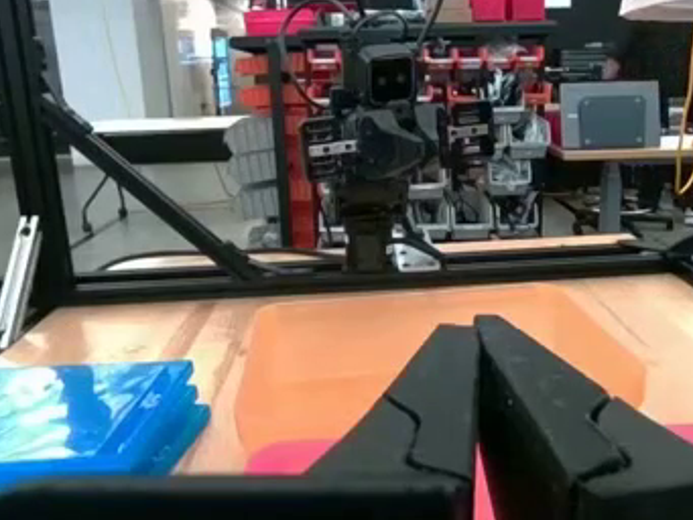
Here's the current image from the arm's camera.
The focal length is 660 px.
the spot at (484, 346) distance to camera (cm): 9.2
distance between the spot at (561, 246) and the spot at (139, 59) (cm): 498.8
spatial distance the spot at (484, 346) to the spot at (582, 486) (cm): 3.4
